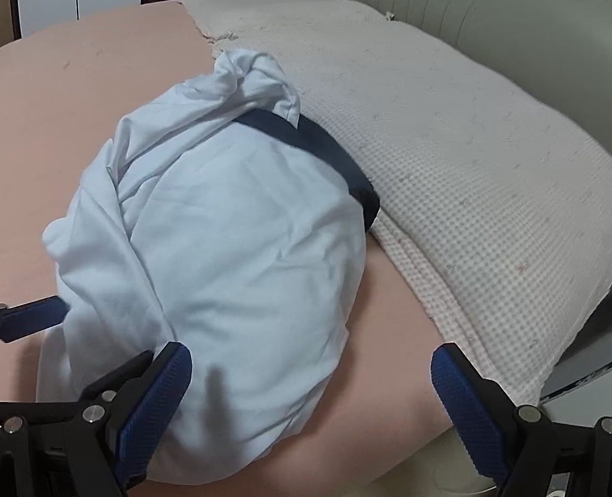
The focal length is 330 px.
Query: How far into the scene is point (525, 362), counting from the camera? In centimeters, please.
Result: The depth is 19.6 cm.
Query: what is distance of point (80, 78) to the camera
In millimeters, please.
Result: I'd estimate 406 mm.
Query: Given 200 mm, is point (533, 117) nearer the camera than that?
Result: No.
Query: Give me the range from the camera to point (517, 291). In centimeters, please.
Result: Estimated at 21.5 cm.
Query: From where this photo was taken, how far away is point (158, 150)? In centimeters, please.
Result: Point (158, 150) sits about 18.3 cm away.
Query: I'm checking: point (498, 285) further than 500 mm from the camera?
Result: No.
